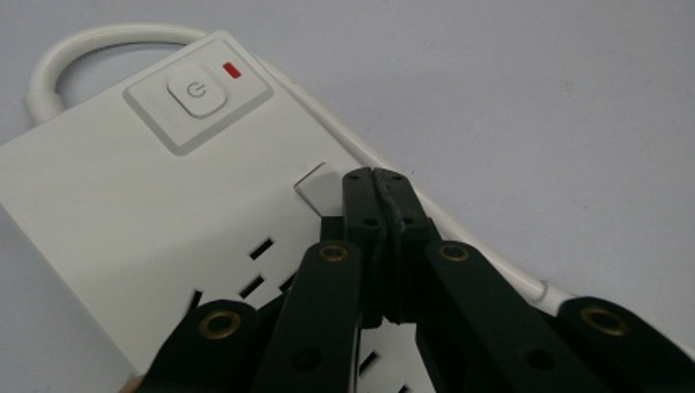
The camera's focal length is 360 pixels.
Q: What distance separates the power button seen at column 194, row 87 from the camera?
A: Roughly 11.4 centimeters from the viewpoint.
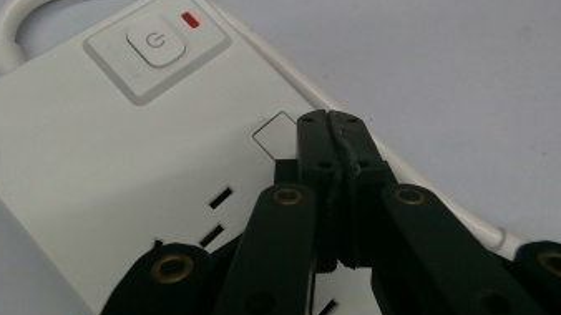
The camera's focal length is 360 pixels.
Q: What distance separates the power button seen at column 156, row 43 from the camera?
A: Roughly 11.6 centimeters from the viewpoint.
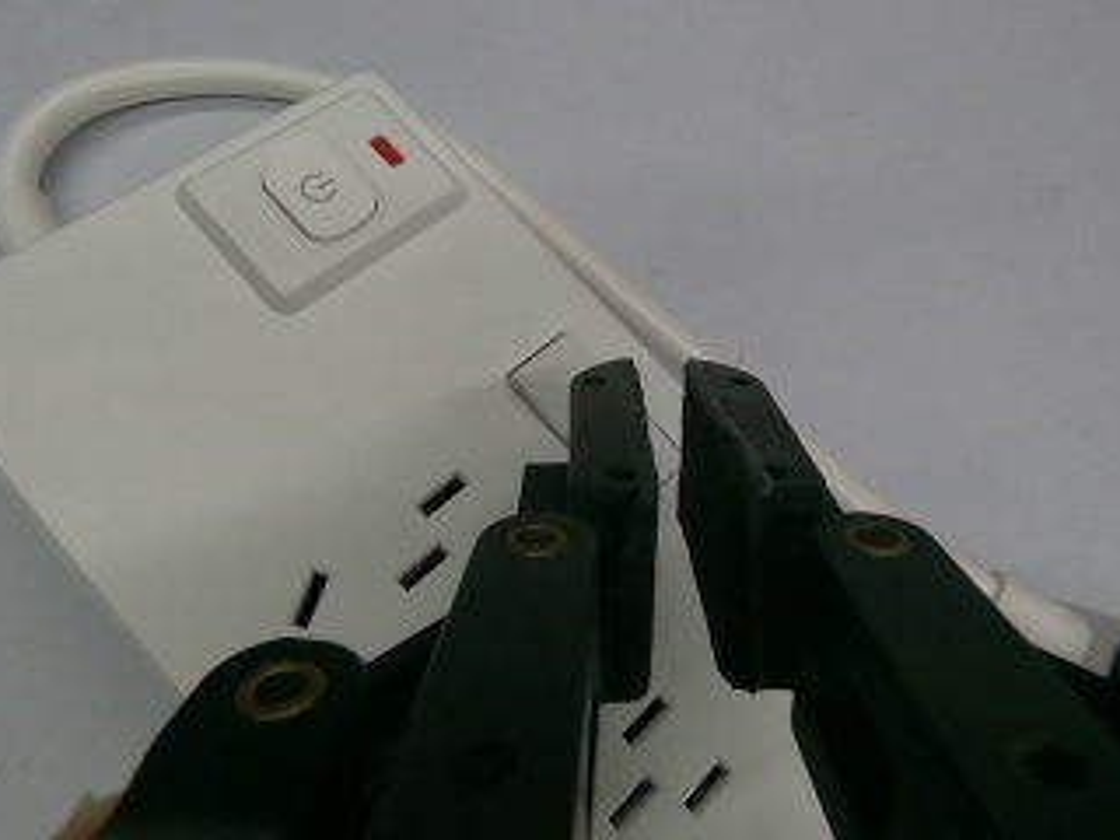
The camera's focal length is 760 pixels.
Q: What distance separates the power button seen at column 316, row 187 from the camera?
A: Roughly 12.5 centimeters from the viewpoint.
